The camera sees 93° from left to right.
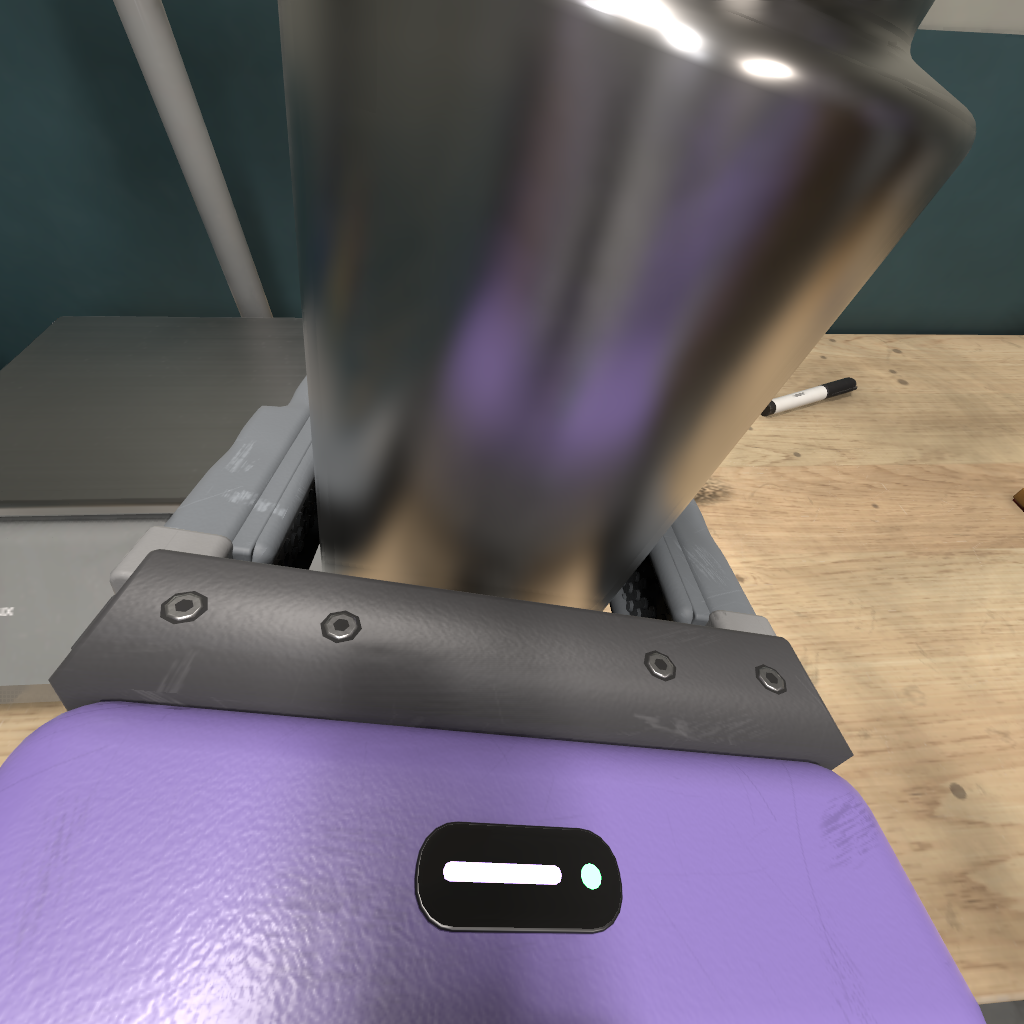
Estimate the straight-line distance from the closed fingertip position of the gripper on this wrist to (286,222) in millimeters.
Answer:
544

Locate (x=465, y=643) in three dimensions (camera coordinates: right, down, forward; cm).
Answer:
(-0.6, 1.7, 6.2)

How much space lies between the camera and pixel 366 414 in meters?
0.061

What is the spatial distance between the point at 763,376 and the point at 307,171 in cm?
5.3

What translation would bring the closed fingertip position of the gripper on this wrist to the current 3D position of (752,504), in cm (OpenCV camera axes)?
(23.8, 1.6, 30.6)

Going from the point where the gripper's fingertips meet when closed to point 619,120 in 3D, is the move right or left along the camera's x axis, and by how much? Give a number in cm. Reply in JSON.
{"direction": "right", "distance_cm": 1.7}

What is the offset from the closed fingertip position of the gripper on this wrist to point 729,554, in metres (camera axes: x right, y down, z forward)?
(0.198, 0.060, 0.267)

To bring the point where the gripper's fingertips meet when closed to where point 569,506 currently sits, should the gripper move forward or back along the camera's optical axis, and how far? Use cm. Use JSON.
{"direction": "back", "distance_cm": 8.9}

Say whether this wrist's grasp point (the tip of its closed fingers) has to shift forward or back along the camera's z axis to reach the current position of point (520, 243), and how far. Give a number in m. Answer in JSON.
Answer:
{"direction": "back", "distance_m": 0.112}

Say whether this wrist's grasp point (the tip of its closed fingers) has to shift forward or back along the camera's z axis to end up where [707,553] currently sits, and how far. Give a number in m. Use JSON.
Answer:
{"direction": "back", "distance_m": 0.044}

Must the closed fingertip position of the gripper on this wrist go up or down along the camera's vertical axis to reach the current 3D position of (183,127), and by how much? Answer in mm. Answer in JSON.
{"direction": "up", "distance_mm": 256}

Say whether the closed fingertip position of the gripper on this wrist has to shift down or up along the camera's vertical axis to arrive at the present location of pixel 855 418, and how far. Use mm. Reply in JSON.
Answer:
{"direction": "up", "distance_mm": 84}

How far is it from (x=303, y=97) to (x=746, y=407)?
0.056 m

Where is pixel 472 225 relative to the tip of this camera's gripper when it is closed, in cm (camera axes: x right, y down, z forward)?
(0.6, 0.0, -11.2)

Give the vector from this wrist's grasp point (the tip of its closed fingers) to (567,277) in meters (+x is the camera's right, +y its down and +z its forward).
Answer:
(0.014, 0.004, -0.111)

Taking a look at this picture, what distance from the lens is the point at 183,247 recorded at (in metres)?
0.549

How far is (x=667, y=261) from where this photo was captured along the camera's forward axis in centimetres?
3.9

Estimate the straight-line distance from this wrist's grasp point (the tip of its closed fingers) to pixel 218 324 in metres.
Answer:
0.404

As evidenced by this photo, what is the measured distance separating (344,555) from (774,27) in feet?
0.281

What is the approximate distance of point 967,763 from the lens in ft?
1.033
